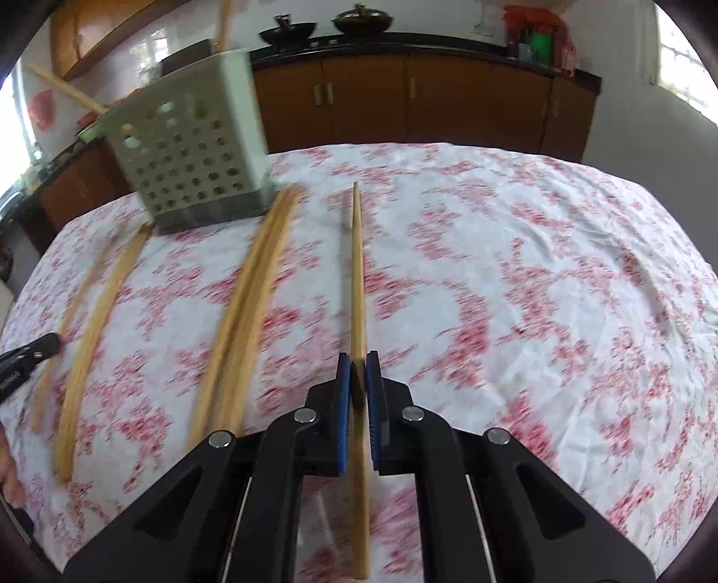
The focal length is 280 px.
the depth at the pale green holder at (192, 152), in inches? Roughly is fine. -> That's 6in.
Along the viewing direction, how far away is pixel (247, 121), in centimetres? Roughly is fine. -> Its depth is about 17cm.
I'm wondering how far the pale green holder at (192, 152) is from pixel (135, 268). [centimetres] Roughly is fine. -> Just about 12cm.
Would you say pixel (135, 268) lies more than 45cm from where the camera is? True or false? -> false
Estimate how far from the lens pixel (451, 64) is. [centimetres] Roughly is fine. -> Approximately 87cm.
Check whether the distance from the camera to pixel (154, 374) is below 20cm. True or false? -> true
